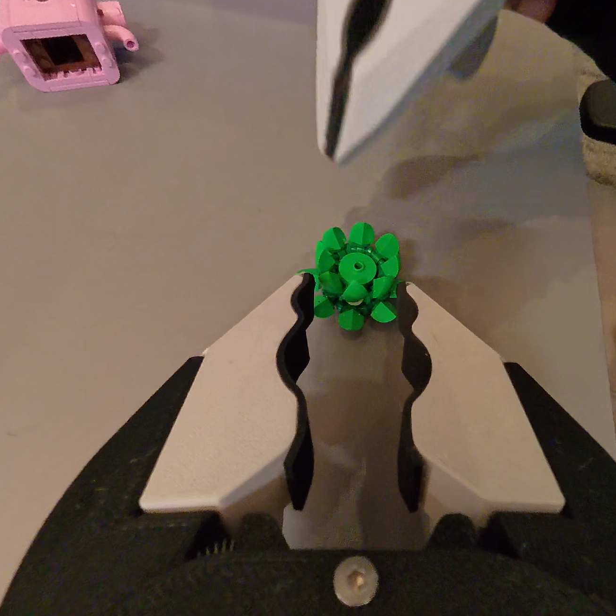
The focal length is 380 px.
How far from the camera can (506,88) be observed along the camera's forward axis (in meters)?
0.269

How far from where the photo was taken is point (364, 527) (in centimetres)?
14.2

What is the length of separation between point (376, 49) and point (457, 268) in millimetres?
121

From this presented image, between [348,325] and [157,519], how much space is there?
0.337ft

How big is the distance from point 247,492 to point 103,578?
21 mm

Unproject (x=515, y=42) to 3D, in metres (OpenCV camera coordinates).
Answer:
(0.172, -0.215, 0.296)

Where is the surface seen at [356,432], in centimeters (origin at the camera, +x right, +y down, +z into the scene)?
(2.2, 5.4, 15.9)

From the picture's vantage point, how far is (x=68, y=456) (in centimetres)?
16.0

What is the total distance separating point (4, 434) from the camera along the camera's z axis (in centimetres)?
16.5

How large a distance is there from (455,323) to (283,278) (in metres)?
0.109

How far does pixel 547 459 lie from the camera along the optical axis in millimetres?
63

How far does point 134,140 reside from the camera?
0.242 meters

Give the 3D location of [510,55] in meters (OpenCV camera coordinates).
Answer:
(0.163, -0.198, 0.288)

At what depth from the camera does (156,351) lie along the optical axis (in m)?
0.180

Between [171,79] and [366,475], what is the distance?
268mm

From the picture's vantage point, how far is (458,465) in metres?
0.065

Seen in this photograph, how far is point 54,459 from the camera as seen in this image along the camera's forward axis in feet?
0.525
